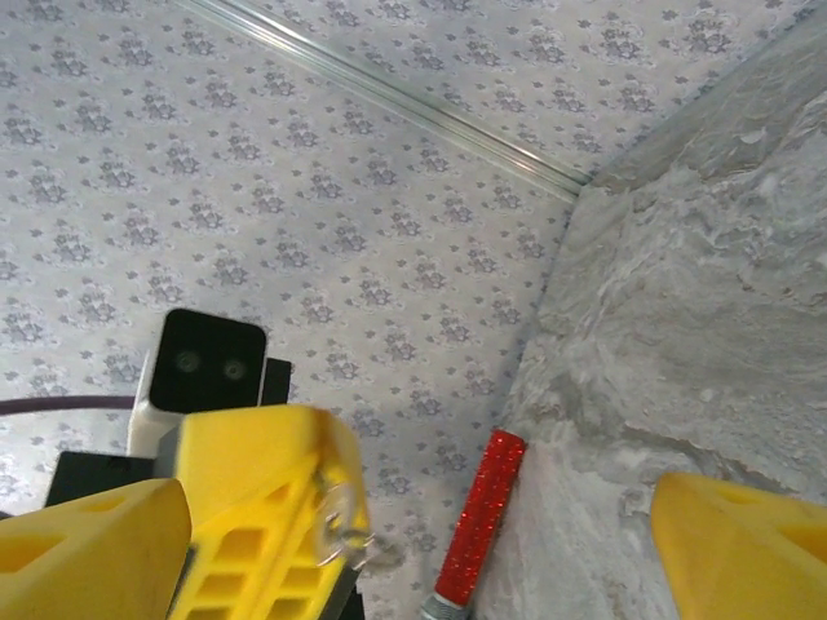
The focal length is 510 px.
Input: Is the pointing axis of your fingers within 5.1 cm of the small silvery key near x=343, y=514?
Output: yes
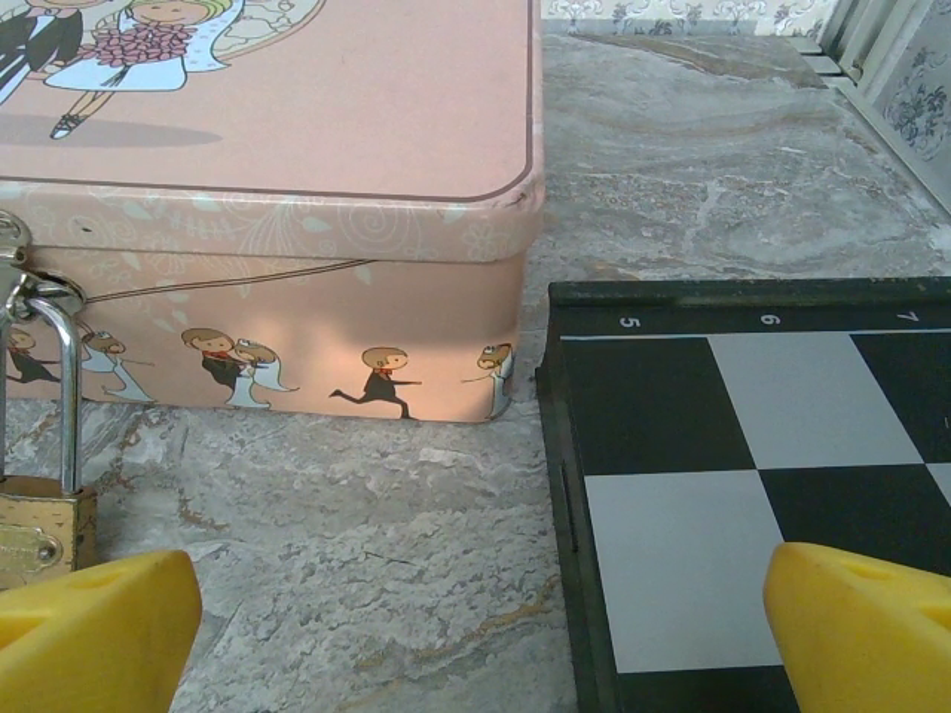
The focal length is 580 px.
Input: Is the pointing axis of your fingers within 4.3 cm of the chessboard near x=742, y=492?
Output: no
